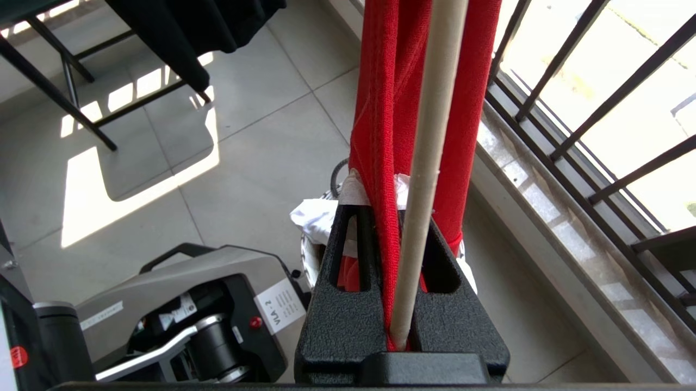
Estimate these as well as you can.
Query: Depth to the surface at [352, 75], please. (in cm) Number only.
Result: 137.4
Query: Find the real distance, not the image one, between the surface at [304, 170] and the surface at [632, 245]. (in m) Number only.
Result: 0.926
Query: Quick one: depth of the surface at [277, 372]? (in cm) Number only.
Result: 79.7
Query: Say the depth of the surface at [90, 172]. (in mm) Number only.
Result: 1304
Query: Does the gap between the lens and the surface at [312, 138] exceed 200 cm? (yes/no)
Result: no
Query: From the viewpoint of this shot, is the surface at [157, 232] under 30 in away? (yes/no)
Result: no
